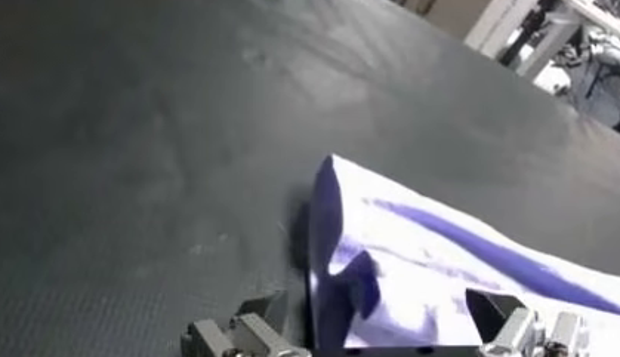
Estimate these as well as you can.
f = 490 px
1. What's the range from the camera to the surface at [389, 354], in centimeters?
16.7 centimeters
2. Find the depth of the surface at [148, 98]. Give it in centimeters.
28.3 centimeters
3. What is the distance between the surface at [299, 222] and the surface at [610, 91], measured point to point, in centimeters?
467.3 centimeters
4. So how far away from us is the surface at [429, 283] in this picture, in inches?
10.2 inches
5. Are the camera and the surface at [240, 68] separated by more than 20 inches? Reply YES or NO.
NO
